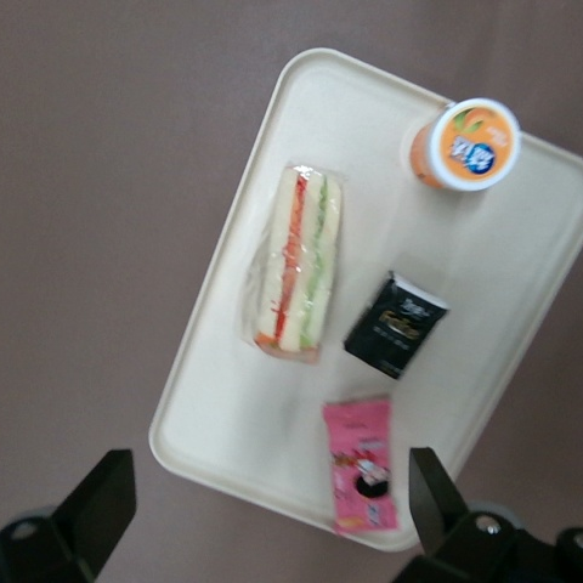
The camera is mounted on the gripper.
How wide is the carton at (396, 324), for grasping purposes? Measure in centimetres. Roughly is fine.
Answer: ~5 cm
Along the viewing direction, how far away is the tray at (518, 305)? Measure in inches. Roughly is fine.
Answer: ~15 in
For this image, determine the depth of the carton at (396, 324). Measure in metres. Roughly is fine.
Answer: ~0.37 m
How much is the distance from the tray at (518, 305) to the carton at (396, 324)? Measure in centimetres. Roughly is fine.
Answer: ~11 cm
